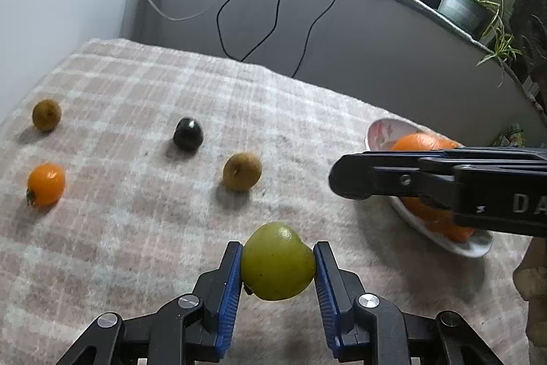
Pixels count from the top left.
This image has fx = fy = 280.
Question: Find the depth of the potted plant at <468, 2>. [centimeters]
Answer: around 49.7 centimeters

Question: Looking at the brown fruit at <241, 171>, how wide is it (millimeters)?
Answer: around 27 millimeters

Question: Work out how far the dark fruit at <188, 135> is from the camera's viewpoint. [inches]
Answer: around 7.7 inches

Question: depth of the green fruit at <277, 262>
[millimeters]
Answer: around 100 millimeters

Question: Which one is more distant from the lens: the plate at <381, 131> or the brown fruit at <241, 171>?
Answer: the plate

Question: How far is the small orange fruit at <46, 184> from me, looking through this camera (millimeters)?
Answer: around 119 millimeters

